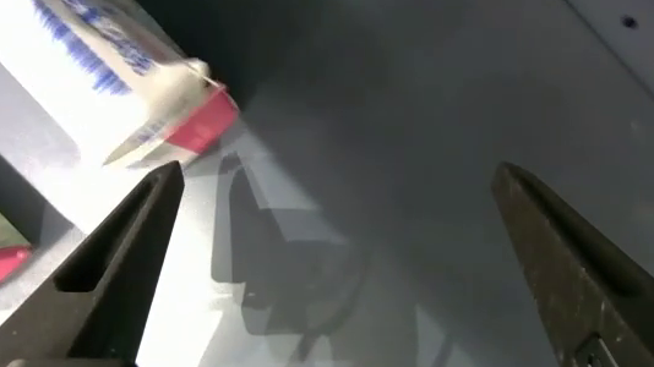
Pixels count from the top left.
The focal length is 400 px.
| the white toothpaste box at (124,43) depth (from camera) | 119 mm |
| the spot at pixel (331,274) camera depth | 180 mm |
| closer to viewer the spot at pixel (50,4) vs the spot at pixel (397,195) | the spot at pixel (50,4) |
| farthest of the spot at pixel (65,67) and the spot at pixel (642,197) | the spot at pixel (642,197) |
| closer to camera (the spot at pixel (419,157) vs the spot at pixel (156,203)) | the spot at pixel (156,203) |
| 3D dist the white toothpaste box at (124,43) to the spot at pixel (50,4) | 23 mm |
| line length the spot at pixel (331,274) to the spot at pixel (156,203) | 96 mm |
